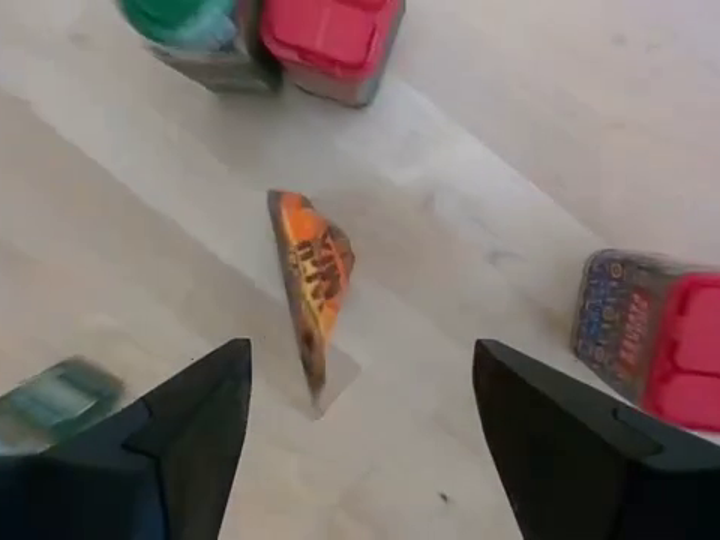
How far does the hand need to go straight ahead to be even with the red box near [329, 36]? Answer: Roughly 0.107 metres.
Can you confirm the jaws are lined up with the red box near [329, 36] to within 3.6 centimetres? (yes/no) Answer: No
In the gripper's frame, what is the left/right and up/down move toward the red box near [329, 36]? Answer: 0.005 metres to the left, 0.075 metres up.
